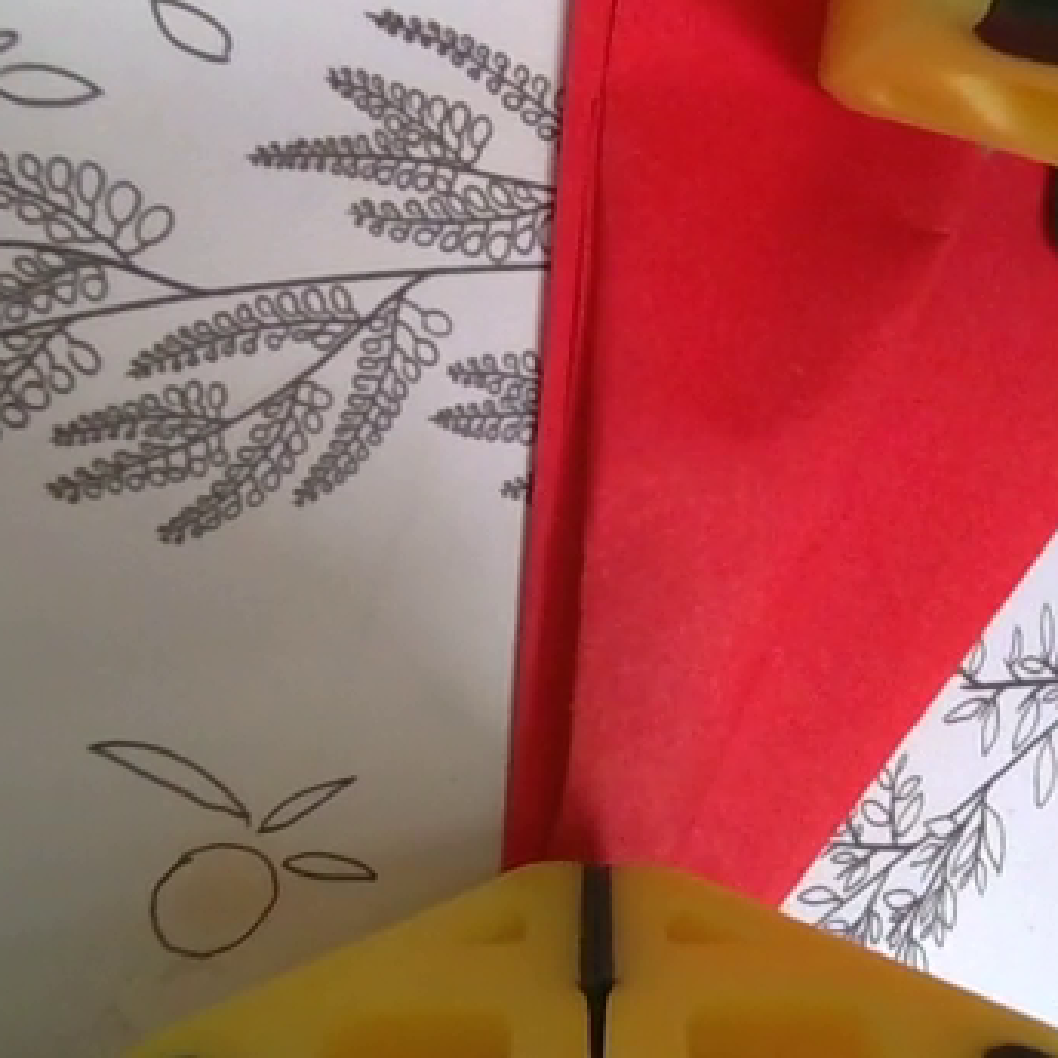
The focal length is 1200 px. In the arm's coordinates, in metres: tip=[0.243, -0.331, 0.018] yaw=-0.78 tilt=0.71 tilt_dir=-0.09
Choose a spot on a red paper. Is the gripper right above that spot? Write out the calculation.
Red paper: pixel (841, 389)
Spot straight below the gripper: (569, 904)
Offset right in the picture ≈ 0.026 m
Offset up in the picture ≈ 0.042 m
Picture right, in the arm's axes = (cos(yaw), sin(yaw)) = (cos(-0.78), sin(-0.78)) = (0.711, -0.703)
Picture up, in the arm's axes = (-sin(yaw), cos(yaw)) = (0.703, 0.711)
Move = offset right × picture right + offset up × picture up = 0.026 × (0.711, -0.703) + 0.042 × (0.703, 0.711) = (0.048, 0.012) m
New position = tip + move = (0.243, -0.331) + (0.048, 0.012) = (0.291, -0.319) m
Distance to move = √(0.048² + 0.012²) = 0.049 m
Lined up (within 0.02 m)? 0.049 ≥ 0.02, so no
